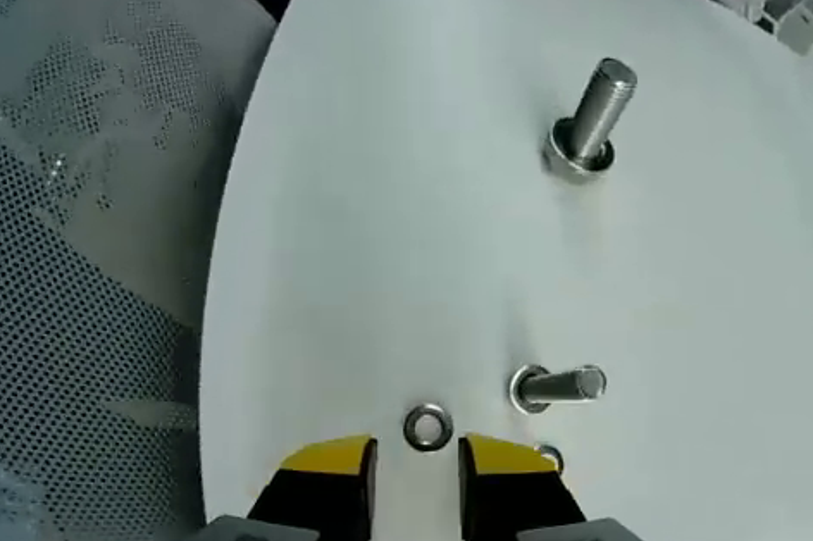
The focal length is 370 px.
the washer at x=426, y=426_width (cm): 1.9
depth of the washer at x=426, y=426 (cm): 13.5
